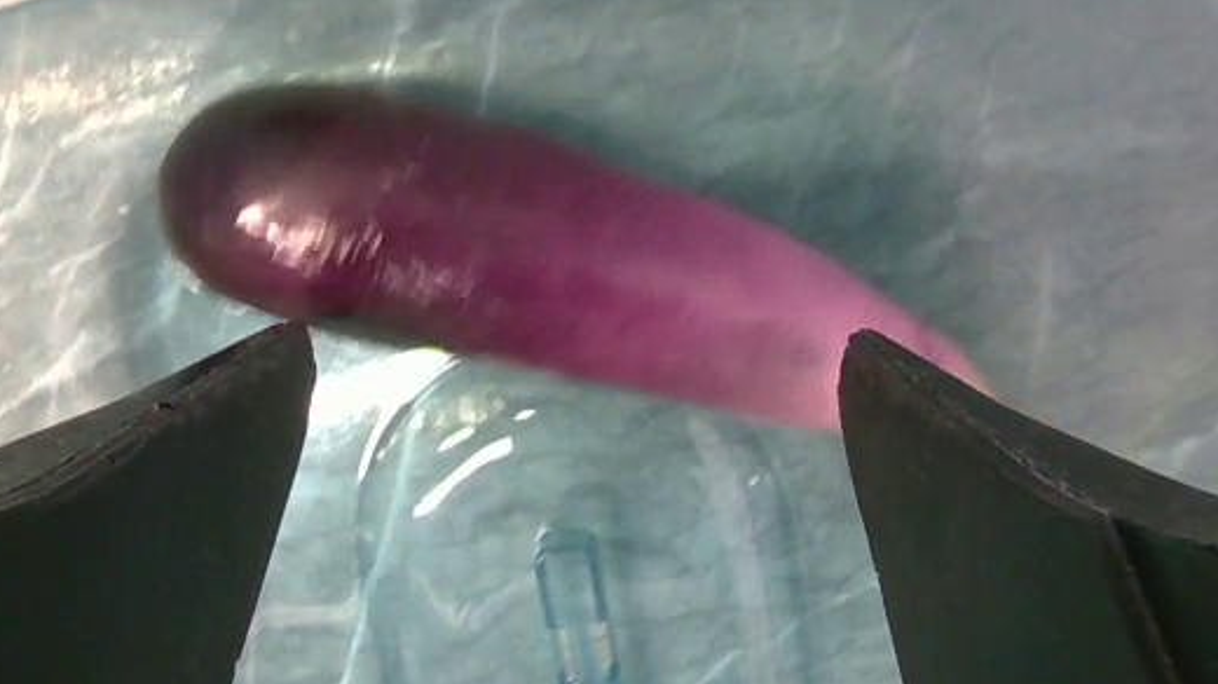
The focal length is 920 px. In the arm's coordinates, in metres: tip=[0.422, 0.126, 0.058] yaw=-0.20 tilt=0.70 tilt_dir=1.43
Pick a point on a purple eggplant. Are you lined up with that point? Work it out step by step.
Purple eggplant: pixel (319, 204)
Going straight down, the gripper lands at: (573, 334)
Offset right in the picture ~ -0.040 m
Offset up in the picture ~ 0.022 m
Picture right, in the arm's axes = (cos(yaw), sin(yaw)) = (cos(-0.20), sin(-0.20)) = (0.980, -0.199)
Picture up, in the arm's axes = (-sin(yaw), cos(yaw)) = (0.199, 0.980)
Move = offset right * picture right + offset up * picture up = -0.040 * (0.980, -0.199) + 0.022 * (0.199, 0.980) = (-0.035, 0.030) m
Goal = tip + move = (0.422, 0.126) + (-0.035, 0.030) = (0.387, 0.156) m
Distance to move = sqrt((-0.035)**2 + 0.030**2) = 0.046 m
Lined up (within 0.02 m)? 0.046 >= 0.02, so no
